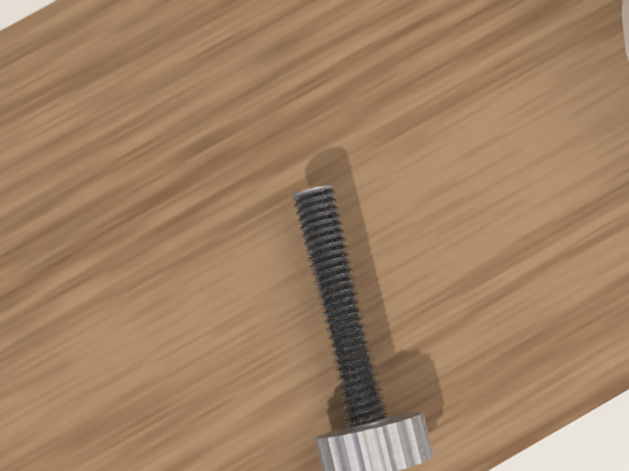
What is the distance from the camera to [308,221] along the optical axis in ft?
1.293

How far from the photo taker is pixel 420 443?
38.0cm

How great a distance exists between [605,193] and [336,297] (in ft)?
0.361

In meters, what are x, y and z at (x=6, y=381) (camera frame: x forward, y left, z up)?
(0.411, 0.112, -0.053)

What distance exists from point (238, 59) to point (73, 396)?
138 mm

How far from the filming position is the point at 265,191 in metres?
0.418

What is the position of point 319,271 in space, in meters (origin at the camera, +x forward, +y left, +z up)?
(0.390, -0.002, -0.012)

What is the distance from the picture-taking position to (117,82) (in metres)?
0.422

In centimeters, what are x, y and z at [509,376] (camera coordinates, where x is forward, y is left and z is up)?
(41.2, -7.1, -5.1)

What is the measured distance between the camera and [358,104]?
1.383 feet

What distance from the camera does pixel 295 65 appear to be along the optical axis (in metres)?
0.423

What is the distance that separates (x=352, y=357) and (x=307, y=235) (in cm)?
4.6

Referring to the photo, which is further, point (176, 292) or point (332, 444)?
point (176, 292)

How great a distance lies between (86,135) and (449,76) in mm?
136

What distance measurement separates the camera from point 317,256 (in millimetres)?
392

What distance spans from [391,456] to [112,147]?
0.501 feet

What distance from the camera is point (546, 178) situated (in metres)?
0.419

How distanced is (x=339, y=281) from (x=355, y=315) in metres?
0.013

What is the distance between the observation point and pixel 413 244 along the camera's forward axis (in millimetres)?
416

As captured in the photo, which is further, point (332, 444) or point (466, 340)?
point (466, 340)
